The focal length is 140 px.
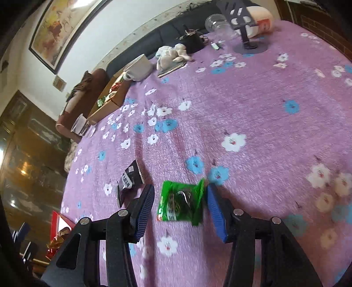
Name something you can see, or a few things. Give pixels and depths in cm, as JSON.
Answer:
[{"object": "green snack packet", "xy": [180, 203], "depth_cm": 12.0}, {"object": "black packet", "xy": [130, 178], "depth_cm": 16.9}]

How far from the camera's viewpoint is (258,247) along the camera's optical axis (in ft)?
0.250

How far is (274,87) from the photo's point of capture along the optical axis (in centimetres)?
13.1

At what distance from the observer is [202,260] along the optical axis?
3.68 inches

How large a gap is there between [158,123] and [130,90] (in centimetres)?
23.6

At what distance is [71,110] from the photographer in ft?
3.285

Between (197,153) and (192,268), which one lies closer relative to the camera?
(192,268)

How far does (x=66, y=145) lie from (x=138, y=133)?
134.23 inches

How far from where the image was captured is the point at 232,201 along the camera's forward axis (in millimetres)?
109

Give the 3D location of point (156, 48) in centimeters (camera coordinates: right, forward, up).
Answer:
(-22.2, 103.0, 101.7)

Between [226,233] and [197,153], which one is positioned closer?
[226,233]

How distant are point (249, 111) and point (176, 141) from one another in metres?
0.099

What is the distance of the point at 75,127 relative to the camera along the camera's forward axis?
367 millimetres

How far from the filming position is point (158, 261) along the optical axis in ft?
0.362

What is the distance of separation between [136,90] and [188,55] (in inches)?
6.81

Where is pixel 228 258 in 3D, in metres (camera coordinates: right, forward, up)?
(0.042, 0.084, -0.092)

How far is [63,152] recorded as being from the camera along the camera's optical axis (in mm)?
2299

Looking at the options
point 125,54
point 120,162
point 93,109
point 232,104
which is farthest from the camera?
point 125,54
